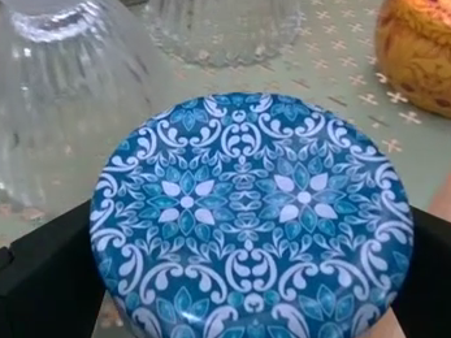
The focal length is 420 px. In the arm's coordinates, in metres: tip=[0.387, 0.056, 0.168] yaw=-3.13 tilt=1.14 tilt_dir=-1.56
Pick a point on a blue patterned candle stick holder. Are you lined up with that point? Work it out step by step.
Blue patterned candle stick holder: at (250, 217)
Where the gripper would land if lowered vertically: (243, 216)
Gap right in the image ≈ -0.001 m
Gap up in the image ≈ -0.020 m
Image right, in the arm's axes = (cos(yaw), sin(yaw)) = (cos(-3.13), sin(-3.13)) = (-1.000, -0.012)
Image up, in the arm's axes = (-sin(yaw), cos(yaw)) = (0.012, -1.000)
Move = gap right * image right + gap up * image up = -0.001 * (-1.000, -0.012) + (-0.020) * (0.012, -1.000) = (0.001, 0.020) m
Target = tip + move = (0.387, 0.056) + (0.001, 0.020) = (0.388, 0.076) m
Distance to move = sqrt(0.001^2 + 0.020^2) = 0.02002 m
Lined up (within 0.02 m)? 0.02002 >= 0.02, so no
